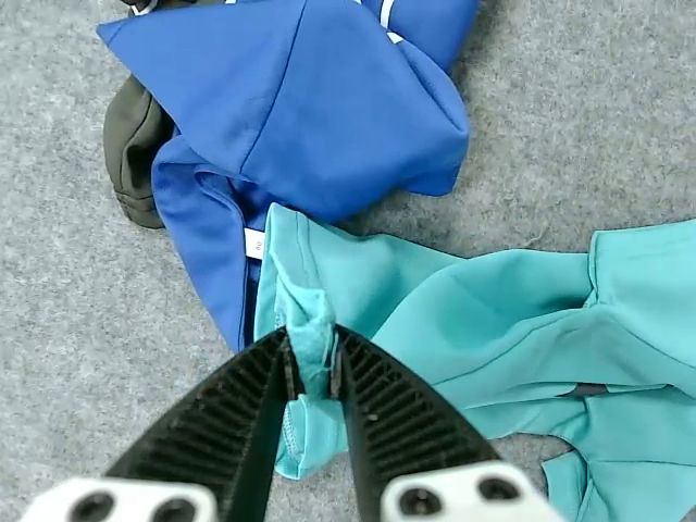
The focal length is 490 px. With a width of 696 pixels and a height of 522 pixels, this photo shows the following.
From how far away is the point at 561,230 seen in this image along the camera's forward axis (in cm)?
26.6

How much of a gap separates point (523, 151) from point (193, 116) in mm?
173

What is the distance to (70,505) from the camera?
0.070 metres

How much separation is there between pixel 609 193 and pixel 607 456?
13.4 centimetres

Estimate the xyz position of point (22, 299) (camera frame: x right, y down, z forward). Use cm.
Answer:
(-16.3, 2.4, 25.9)

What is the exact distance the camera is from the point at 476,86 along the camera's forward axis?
0.271 meters

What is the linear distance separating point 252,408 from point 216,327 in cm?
16.8

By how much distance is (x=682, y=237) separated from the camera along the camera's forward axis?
231 mm

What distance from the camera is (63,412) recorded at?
10.07 inches

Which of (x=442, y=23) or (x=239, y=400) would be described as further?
(x=442, y=23)

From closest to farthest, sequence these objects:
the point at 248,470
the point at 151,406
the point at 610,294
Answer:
1. the point at 248,470
2. the point at 610,294
3. the point at 151,406

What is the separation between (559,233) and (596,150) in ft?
0.164

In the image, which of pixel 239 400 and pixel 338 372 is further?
pixel 338 372

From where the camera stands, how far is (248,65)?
0.700ft

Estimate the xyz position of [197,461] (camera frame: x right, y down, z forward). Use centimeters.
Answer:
(-2.3, 3.5, 8.3)

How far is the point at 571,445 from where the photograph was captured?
24.5 cm

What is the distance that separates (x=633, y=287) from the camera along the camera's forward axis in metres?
0.216
